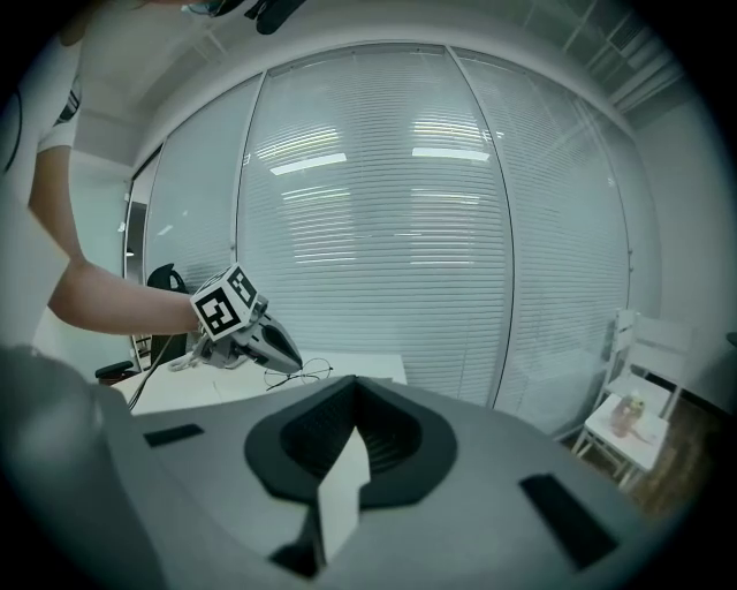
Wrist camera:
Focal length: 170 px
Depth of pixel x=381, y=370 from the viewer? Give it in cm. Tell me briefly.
Pixel x=381, y=370 is at a depth of 48.5 cm.
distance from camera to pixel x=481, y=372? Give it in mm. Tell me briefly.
The depth of pixel x=481, y=372 is 580 mm.
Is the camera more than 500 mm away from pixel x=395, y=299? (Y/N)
Y
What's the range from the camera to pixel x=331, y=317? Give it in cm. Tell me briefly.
Pixel x=331, y=317 is at a depth of 62.8 cm.
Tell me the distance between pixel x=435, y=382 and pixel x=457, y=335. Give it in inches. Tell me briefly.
The distance separating pixel x=435, y=382 and pixel x=457, y=335 is roughly 7.9 in.
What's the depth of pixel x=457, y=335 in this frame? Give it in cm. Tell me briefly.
The depth of pixel x=457, y=335 is 58.1 cm.
